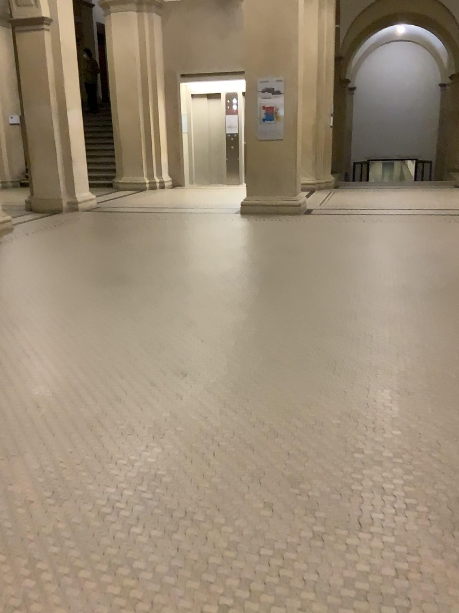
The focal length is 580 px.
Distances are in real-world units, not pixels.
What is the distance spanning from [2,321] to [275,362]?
7.08 feet

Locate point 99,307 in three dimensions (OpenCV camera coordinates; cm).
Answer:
(-104, 1, 460)

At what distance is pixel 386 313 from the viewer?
4.31 meters

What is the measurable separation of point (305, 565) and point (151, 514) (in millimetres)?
609

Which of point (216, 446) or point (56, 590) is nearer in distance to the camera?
point (56, 590)

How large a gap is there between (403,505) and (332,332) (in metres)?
1.87

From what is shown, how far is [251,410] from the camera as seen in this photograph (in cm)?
294

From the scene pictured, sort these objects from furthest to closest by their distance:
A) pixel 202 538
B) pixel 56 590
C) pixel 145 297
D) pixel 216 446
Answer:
pixel 145 297, pixel 216 446, pixel 202 538, pixel 56 590

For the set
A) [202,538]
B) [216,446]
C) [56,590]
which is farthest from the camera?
[216,446]

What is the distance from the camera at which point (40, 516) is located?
2.18 meters

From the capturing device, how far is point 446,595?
1792mm

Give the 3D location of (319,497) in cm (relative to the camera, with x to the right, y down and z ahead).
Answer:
(35, 74, 226)

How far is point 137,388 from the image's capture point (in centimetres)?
320

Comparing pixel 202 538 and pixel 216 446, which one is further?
pixel 216 446

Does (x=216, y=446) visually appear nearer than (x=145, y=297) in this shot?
Yes

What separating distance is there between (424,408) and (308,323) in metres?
1.34

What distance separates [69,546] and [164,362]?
5.30 ft

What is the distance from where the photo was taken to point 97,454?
2582 mm

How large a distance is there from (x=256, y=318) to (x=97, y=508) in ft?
7.47

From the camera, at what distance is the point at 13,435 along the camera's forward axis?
2754 millimetres

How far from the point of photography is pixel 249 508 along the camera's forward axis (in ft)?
7.23

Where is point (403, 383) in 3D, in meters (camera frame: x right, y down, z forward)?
(0.96, 0.42, 3.20)

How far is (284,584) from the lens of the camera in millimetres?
1840
